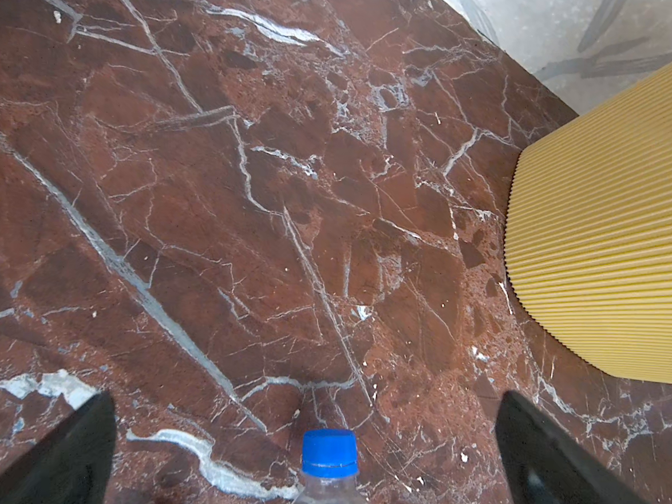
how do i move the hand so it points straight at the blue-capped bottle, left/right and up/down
0.014 m to the right and 0.115 m down, roughly.

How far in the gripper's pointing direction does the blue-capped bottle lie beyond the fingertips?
Estimated 0.065 m.

